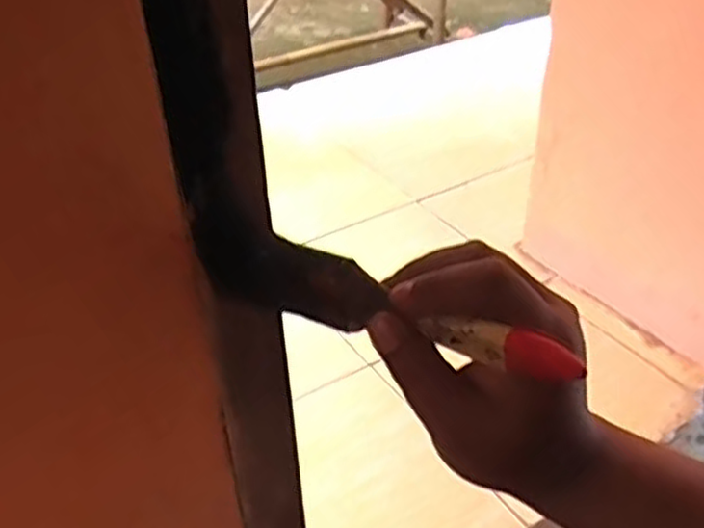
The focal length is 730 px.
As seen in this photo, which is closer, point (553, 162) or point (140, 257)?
point (140, 257)

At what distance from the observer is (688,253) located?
3.805ft

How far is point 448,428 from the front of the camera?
31.5cm

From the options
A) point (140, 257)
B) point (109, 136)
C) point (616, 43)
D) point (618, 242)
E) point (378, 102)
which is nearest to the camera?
point (109, 136)

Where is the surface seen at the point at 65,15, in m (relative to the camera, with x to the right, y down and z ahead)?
(-0.099, -0.086, 0.252)

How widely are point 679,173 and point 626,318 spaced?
32.0 centimetres

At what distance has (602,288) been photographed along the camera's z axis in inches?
53.70

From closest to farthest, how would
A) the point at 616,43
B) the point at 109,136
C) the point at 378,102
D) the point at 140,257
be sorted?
1. the point at 109,136
2. the point at 140,257
3. the point at 616,43
4. the point at 378,102

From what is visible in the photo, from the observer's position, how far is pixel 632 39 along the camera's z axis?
1103 mm

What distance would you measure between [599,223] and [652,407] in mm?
320

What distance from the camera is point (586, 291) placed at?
4.608ft

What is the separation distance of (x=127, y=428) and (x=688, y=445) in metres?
1.003

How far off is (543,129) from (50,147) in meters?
1.142

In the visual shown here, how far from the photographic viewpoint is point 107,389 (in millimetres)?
337

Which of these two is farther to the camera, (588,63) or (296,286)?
(588,63)

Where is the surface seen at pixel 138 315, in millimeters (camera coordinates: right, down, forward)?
(-96, 23, 330)

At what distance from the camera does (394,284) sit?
314 millimetres

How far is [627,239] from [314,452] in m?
0.652

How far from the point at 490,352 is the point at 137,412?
17.6cm

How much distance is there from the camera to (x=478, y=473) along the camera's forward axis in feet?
1.076

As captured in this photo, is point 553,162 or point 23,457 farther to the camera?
point 553,162

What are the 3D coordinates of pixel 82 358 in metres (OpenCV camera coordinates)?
(-0.119, 0.042, 0.321)

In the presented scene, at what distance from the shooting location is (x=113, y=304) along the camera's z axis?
0.319 metres
